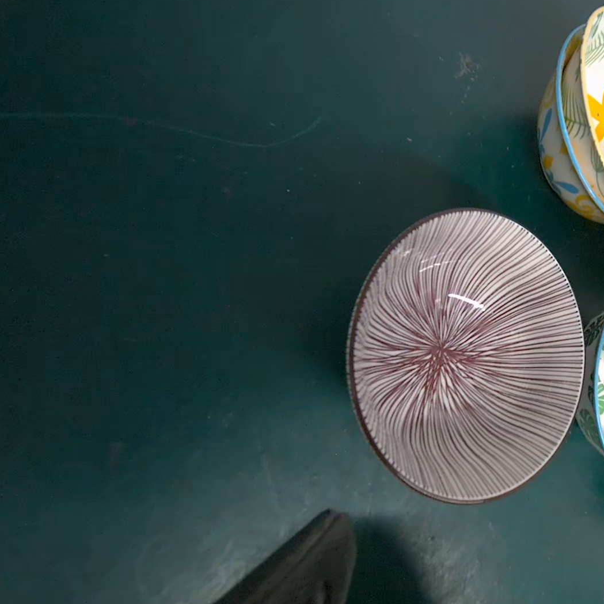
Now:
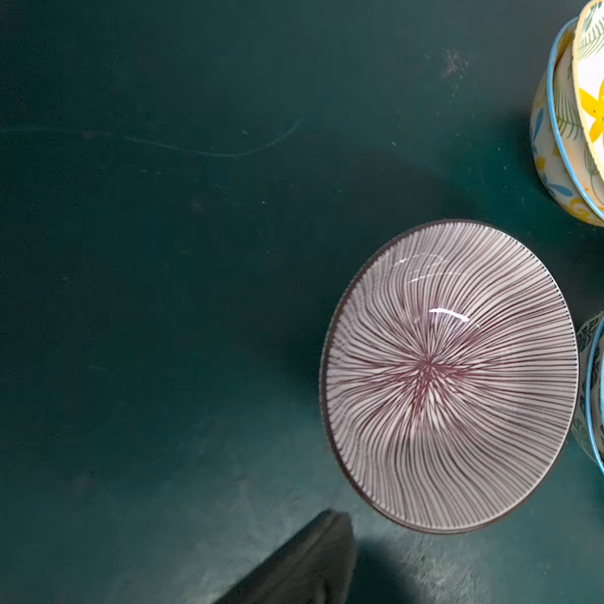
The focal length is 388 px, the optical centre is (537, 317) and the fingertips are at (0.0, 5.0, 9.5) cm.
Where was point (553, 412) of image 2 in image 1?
[559, 396]
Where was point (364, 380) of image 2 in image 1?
[381, 360]
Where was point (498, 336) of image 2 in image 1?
[508, 324]
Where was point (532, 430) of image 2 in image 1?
[539, 413]
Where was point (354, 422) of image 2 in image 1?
[373, 399]
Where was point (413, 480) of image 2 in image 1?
[428, 455]
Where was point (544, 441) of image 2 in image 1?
[551, 424]
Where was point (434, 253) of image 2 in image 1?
[450, 240]
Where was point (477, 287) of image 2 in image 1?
[489, 275]
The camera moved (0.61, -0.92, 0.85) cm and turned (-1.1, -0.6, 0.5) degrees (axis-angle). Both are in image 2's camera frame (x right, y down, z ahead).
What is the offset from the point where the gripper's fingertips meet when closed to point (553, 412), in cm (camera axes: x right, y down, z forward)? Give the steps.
Match in image 1: (559, 396)
Lens distortion: small
With the camera's turn undone = (559, 396) rotated by (1.1, 0.6, -0.5) degrees = (564, 388)
Disparity in y = 388 - 412 = -24 px
Pixels from centre = 388 - 317 = 71 px
Depth = (focal length × move down - pixels from centre × move ahead) / disparity = (388 × (-0.92) - 71 × 0.85) / (-24) = (-356.96 - 60.35) / (-24) = -417.31 / (-24) = 17.4 cm
Right of the camera ≈ 0.7 cm
Down from the camera ≈ 4.0 cm
From the fingertips = (right, down, depth) - fingertips = (0.7, 4.0, 17.4) - (0.0, 5.0, 9.5) = (0.7, -1.0, 7.9) cm
Would the fingertips close on that exact spot? no
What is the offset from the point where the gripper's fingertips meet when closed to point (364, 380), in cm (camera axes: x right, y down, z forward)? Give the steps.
Match in image 1: (381, 360)
Lens distortion: small
With the camera's turn undone = (381, 360) rotated by (1.1, 0.6, -0.5) degrees = (386, 354)
Disparity in y = 354 - 380 = -26 px
Pixels from centre = 354 - 317 = 37 px
Depth = (focal length × move down - pixels from centre × move ahead) / disparity = (388 × (-0.92) - 37 × 0.85) / (-26) = (-356.96 - 31.45) / (-26) = -388.41 / (-26) = 14.9 cm
Right of the camera = (x - centre x) × depth / focal length = (364 - 537) × 14.9 / 388 = -6.6 cm
Down from the camera = (y - centre y) × depth / focal length = (380 - 317) × 14.9 / 388 = 2.4 cm
From the fingertips = (right, down, depth) - fingertips = (-6.6, 2.4, 14.9) - (0.0, 5.0, 9.5) = (-6.6, -2.6, 5.4) cm
Would the fingertips close on that exact spot? no
